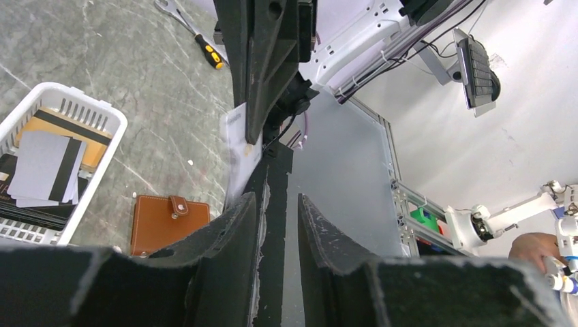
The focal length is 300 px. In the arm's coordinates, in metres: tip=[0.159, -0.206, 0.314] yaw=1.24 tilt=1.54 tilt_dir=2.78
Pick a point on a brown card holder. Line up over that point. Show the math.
Brown card holder: at (169, 217)
Going straight down, the gripper lands at: (132, 301)
Offset right in the image ≈ 0.013 m
Offset up in the image ≈ 0.109 m
Image right, in the arm's axes = (cos(yaw), sin(yaw)) = (cos(1.24), sin(1.24)) = (0.325, 0.946)
Image up, in the arm's axes = (-sin(yaw), cos(yaw)) = (-0.946, 0.325)
Move = offset right · image right + offset up · image up = 0.013 · (0.325, 0.946) + 0.109 · (-0.946, 0.325) = (-0.099, 0.048) m
Goal = tip + move = (0.159, -0.206) + (-0.099, 0.048) = (0.060, -0.158) m
Length of the move = √((-0.099)² + 0.048²) = 0.110 m
Already lined up (within 0.02 m)? 0.110 ≥ 0.02, so no
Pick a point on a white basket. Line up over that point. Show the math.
White basket: at (56, 97)
Going straight down, the gripper lands at: (132, 301)
Offset right in the image ≈ -0.168 m
Offset up in the image ≈ 0.215 m
Image right, in the arm's axes = (cos(yaw), sin(yaw)) = (cos(1.24), sin(1.24)) = (0.325, 0.946)
Image up, in the arm's axes = (-sin(yaw), cos(yaw)) = (-0.946, 0.325)
Move = offset right · image right + offset up · image up = -0.168 · (0.325, 0.946) + 0.215 · (-0.946, 0.325) = (-0.258, -0.089) m
Goal = tip + move = (0.159, -0.206) + (-0.258, -0.089) = (-0.099, -0.295) m
Length of the move = √((-0.258)² + (-0.089)²) = 0.273 m
Already lined up (within 0.02 m)? 0.273 ≥ 0.02, so no
